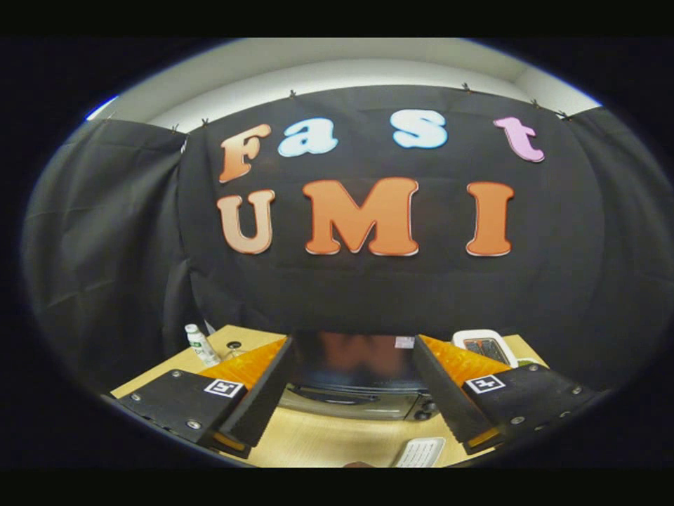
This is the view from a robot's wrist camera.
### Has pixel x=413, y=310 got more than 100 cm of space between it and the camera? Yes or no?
No.

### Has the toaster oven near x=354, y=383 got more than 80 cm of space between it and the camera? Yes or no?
No.

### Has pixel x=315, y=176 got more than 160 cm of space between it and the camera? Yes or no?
No.

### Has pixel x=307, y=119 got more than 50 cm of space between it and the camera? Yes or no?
Yes.

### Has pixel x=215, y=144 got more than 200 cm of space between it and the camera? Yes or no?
No.

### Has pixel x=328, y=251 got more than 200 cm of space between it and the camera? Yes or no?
No.

